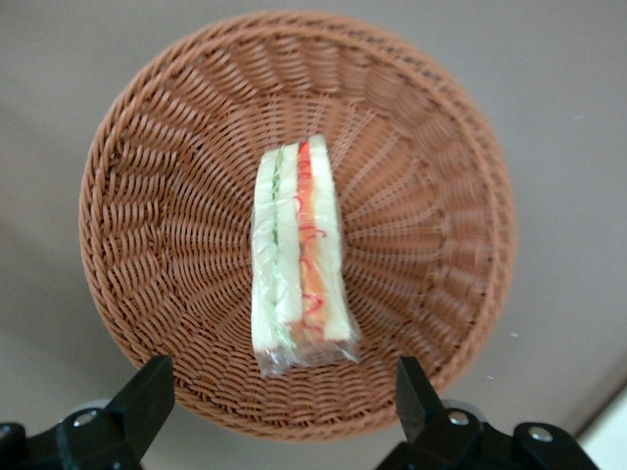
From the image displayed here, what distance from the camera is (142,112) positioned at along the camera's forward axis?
24.7 cm

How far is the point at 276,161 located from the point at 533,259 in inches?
8.37

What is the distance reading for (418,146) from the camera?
267 mm

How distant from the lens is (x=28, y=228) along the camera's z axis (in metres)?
0.33

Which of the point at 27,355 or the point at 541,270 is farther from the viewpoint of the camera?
the point at 27,355

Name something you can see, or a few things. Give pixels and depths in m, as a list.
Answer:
- basket (176, 148): 0.282 m
- sandwich (298, 258): 0.202 m

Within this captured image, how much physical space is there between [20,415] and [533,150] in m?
0.52

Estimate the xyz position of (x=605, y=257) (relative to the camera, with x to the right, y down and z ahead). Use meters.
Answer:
(0.223, 0.013, 0.291)

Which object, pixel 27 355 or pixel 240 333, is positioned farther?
pixel 27 355

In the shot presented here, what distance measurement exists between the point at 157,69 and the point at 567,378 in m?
0.39

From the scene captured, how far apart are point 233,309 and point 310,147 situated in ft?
0.48

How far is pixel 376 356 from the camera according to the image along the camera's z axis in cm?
30.3

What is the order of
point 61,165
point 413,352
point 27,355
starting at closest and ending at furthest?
1. point 413,352
2. point 61,165
3. point 27,355

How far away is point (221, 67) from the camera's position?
24.6 centimetres

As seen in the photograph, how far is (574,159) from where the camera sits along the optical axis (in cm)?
27.7

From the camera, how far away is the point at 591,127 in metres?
0.27

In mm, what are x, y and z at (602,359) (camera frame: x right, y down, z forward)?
(235, 98, 309)

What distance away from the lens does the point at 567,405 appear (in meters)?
0.32
